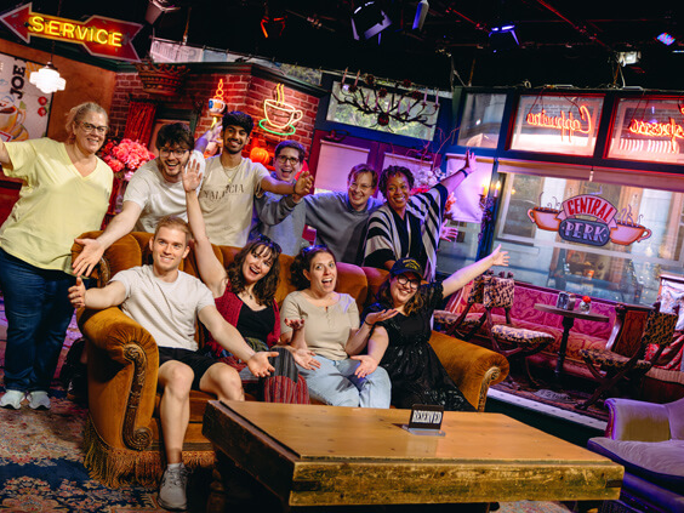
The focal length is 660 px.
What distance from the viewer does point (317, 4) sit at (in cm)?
928

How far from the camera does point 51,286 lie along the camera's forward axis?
3721 millimetres

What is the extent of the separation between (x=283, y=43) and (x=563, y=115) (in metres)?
4.31

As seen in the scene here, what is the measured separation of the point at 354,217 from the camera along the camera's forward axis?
15.1ft

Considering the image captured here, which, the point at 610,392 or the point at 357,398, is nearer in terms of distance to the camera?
the point at 357,398

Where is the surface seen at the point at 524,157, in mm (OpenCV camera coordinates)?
(2798, -1524, 10159)

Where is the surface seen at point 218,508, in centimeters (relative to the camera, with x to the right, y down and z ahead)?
(-49, 100, 261)

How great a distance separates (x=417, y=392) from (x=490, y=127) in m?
7.70

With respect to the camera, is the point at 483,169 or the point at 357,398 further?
the point at 483,169

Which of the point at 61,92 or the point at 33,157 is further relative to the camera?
the point at 61,92

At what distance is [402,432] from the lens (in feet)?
8.79

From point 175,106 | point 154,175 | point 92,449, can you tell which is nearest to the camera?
point 92,449

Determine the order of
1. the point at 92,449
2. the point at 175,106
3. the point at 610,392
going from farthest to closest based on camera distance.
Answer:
1. the point at 175,106
2. the point at 610,392
3. the point at 92,449

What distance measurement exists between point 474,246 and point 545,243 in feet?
3.58

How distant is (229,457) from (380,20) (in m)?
5.19

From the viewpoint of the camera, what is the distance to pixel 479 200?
10.5 meters

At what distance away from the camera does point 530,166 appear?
1019 cm

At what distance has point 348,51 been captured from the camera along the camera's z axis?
10040 mm

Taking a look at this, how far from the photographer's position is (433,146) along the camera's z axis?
35.4 feet

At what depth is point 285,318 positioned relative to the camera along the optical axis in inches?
140

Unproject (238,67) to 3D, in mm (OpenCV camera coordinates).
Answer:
(-1364, -2489, 8683)

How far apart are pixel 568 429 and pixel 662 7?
17.4 ft

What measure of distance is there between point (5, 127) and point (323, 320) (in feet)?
24.0
